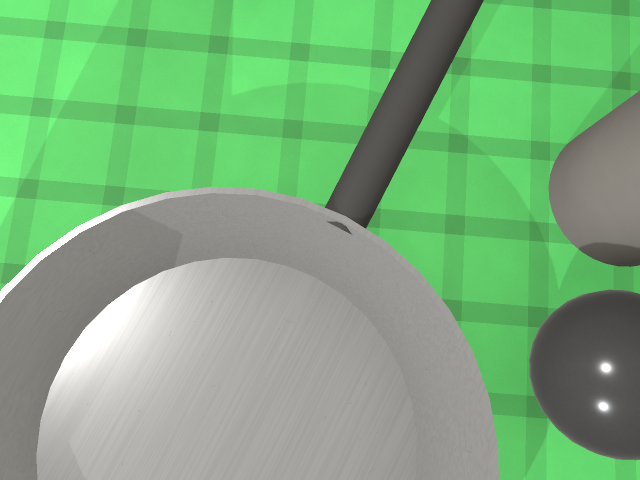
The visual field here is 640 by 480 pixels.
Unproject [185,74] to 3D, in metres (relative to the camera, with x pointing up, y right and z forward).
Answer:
(0.092, -0.075, 0.313)

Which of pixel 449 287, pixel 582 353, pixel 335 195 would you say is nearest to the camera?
pixel 582 353

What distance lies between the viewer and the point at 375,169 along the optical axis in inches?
10.07

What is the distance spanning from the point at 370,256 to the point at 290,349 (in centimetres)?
6.6

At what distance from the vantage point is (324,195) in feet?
0.997

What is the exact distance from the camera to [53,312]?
0.267 metres

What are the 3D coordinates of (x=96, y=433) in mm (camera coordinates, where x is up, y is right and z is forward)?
(-95, -109, 276)

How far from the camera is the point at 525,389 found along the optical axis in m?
0.290

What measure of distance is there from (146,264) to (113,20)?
0.469ft

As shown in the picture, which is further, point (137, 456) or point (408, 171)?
point (408, 171)

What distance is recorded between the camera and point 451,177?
30.8 cm

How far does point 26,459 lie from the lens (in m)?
0.269

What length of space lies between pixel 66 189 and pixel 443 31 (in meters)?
0.207

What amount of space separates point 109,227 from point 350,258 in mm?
112

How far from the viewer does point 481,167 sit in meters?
0.309

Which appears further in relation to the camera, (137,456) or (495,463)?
(137,456)

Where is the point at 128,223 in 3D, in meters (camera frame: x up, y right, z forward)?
(0.008, -0.088, 0.259)

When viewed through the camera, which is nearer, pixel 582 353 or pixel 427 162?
pixel 582 353

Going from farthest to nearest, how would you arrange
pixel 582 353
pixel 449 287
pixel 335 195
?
pixel 449 287 > pixel 335 195 > pixel 582 353

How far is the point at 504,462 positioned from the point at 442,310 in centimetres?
9.5

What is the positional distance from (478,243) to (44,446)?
0.242 m

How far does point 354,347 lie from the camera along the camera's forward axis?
287 millimetres

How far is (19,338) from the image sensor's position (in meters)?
0.259
